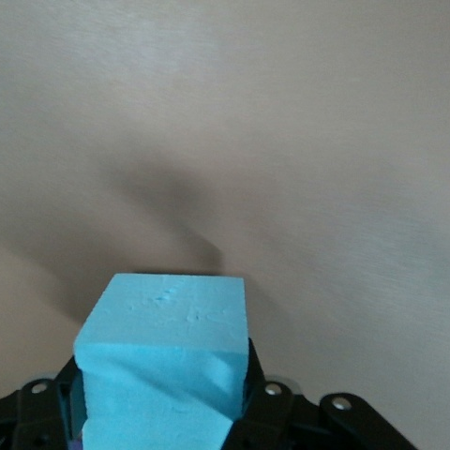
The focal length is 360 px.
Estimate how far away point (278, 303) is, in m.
0.193
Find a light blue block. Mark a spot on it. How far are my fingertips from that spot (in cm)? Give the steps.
Where the fingertips would meet: pixel (168, 366), depth: about 16.4 cm
Light blue block: pixel (162, 342), depth: about 12.3 cm
Ahead = object depth - fingertip depth = 12.3 - 16.4 = -4.1 cm
Right of the fingertips: about 0.1 cm
Down from the fingertips: about -2.4 cm
Distance = sqrt(ahead^2 + right^2 + down^2) = sqrt((-4.1)^2 + 0.1^2 + (-2.4)^2) = 4.8 cm
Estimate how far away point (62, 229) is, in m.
0.189
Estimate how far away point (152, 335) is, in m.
0.127
